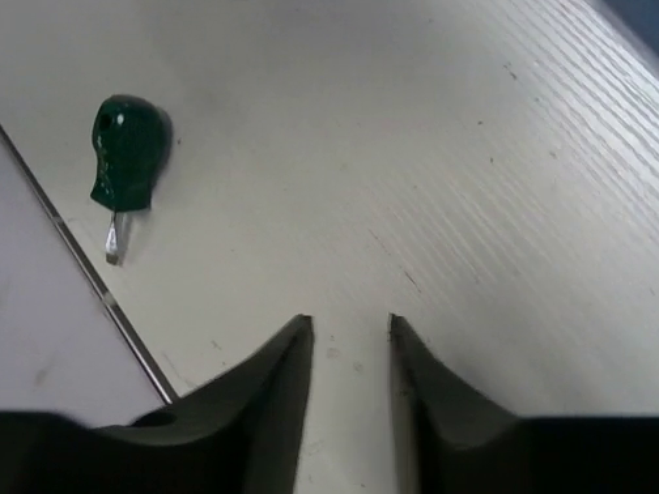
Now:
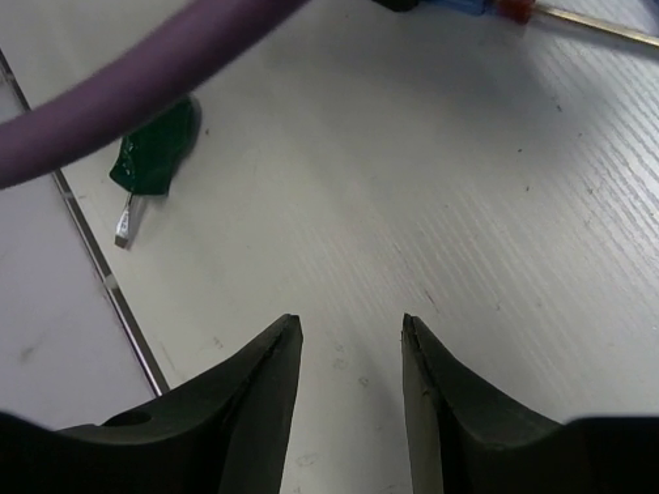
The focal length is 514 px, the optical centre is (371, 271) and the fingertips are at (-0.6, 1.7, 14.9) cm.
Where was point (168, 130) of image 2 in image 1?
[140, 146]
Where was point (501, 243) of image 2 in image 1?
[472, 217]
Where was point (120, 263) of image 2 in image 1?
[115, 279]
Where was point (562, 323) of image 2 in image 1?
[540, 288]
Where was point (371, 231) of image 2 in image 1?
[348, 220]
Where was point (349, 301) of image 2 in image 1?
[335, 291]
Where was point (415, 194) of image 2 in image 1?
[384, 178]
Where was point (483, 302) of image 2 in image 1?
[461, 277]
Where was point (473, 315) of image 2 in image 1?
[454, 291]
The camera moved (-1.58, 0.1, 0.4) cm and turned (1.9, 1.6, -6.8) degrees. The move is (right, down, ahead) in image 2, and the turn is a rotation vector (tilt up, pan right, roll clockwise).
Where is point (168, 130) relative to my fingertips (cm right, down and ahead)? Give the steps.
In image 1: (140, 146)
Lens distortion: small
Corrected for the turn = (140, 146) rotated by (-1.9, -1.6, 6.8) degrees = (140, 135)
Shift in x = 140 − 168 = -28 px
Pixels from centre = 140 − 371 = -231 px
Depth = (focal length × move right − pixels from centre × move ahead) ÷ shift = (514 × (-1.58) − (-231) × 0.4) ÷ (-28) = (-812.12 − (-92.4)) ÷ (-28) = -719.72 ÷ (-28) = 25.7 cm
Right of the camera ≈ -10.3 cm
Down from the camera ≈ -7.1 cm
Offset = (right, down, depth) − fingertips = (-10.3, -7.1, 25.7) − (-0.6, 1.7, 14.9) = (-9.7, -8.8, 10.8) cm
Between the fingers? no
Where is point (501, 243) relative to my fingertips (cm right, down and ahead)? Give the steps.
In image 1: (472, 217)
Lens distortion: small
Corrected for the turn = (472, 217) rotated by (-1.9, -1.6, 6.8) degrees = (462, 246)
Shift in x = 462 − 501 = -39 px
Pixels from centre = 462 − 371 = 91 px
Depth = (focal length × move right − pixels from centre × move ahead) ÷ shift = (514 × (-1.58) − 91 × 0.4) ÷ (-39) = (-812.12 − 36.4) ÷ (-39) = -848.52 ÷ (-39) = 21.8 cm
Right of the camera = (x − centre x) × depth ÷ focal length = (501 − 371) × 21.8 ÷ 514 = 5.5 cm
Down from the camera = (y − centre y) × depth ÷ focal length = (243 − 271) × 21.8 ÷ 514 = -1.2 cm
Offset = (right, down, depth) − fingertips = (5.5, -1.2, 21.8) − (-0.6, 1.7, 14.9) = (6.1, -2.9, 6.9) cm
Between the fingers? no
